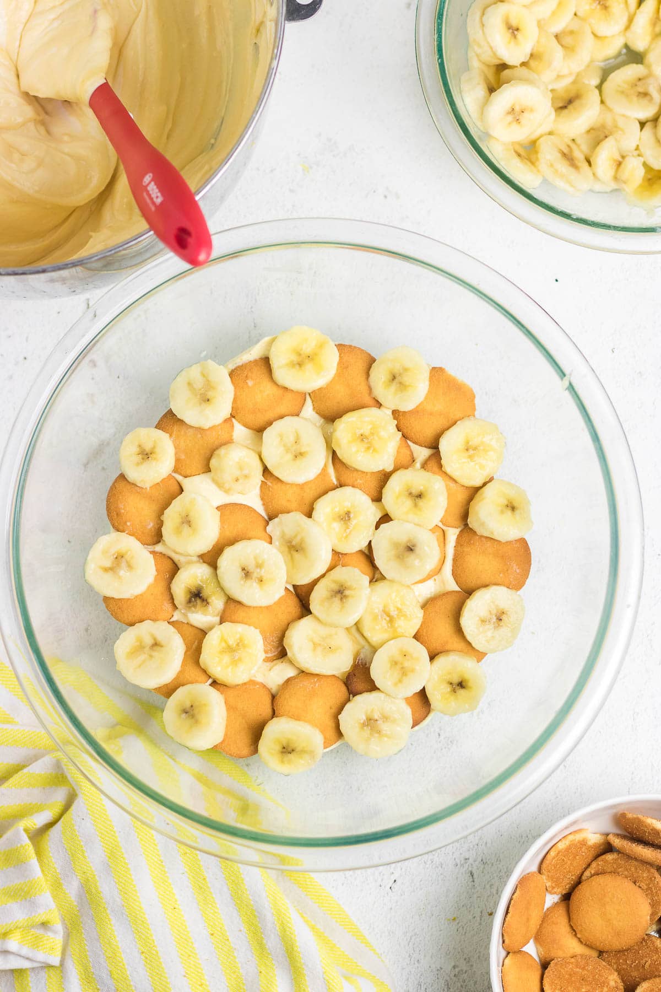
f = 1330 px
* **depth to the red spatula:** 58.4 cm.
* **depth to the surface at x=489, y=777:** 71.1 cm.
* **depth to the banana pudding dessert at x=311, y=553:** 68.1 cm.
